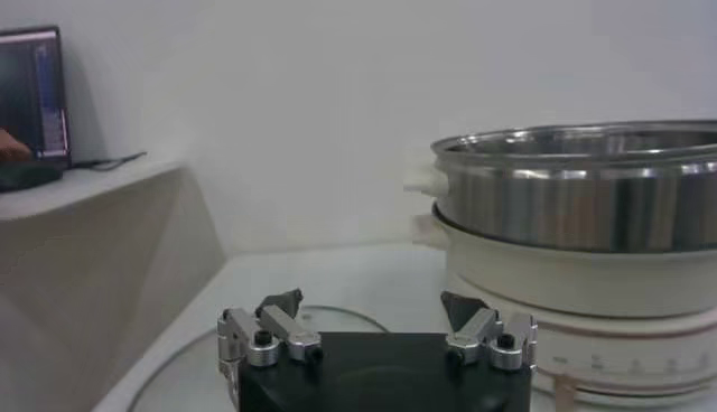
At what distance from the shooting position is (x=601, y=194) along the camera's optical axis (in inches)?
9.76

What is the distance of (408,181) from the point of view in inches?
13.85

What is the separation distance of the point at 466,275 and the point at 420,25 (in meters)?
0.470

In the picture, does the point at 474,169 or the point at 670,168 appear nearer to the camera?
the point at 670,168

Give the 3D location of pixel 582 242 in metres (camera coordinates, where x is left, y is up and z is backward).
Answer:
(-0.156, -0.021, -0.257)

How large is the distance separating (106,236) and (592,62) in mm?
966

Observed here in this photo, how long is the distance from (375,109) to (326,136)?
10.1 cm

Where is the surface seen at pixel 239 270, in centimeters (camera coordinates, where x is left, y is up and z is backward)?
(20.6, -10.0, -63.6)

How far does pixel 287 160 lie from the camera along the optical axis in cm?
68.5

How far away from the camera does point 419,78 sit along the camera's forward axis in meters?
0.643

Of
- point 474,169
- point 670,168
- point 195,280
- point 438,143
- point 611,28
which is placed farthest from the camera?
point 195,280

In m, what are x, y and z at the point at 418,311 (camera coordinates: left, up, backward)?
(-0.072, -0.120, -0.443)

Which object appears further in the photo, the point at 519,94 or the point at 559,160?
the point at 519,94

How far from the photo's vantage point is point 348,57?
641mm

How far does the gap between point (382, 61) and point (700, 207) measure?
512mm

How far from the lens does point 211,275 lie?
0.745 metres

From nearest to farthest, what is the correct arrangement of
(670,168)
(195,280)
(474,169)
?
1. (670,168)
2. (474,169)
3. (195,280)

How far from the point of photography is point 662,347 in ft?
0.855

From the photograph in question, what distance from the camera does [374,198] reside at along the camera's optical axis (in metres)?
0.692

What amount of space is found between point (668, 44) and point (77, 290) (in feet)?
3.971

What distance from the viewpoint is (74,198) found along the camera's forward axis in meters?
0.436

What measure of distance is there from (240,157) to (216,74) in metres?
0.151
